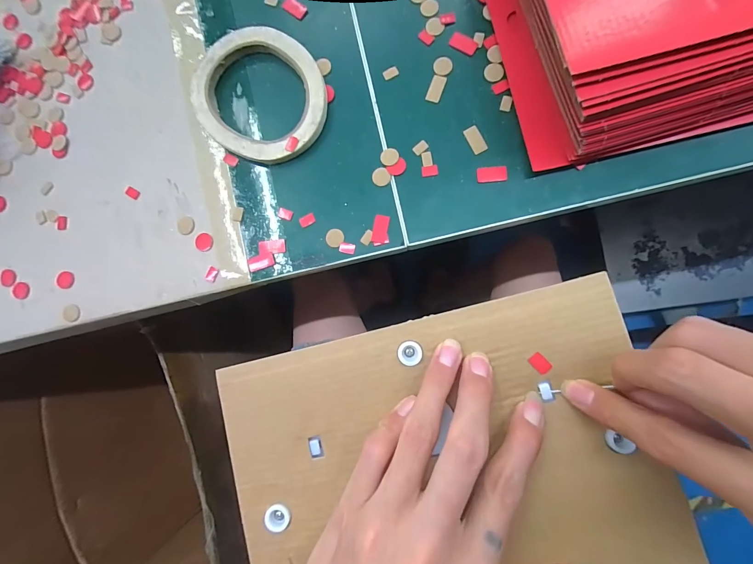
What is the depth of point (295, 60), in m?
0.246
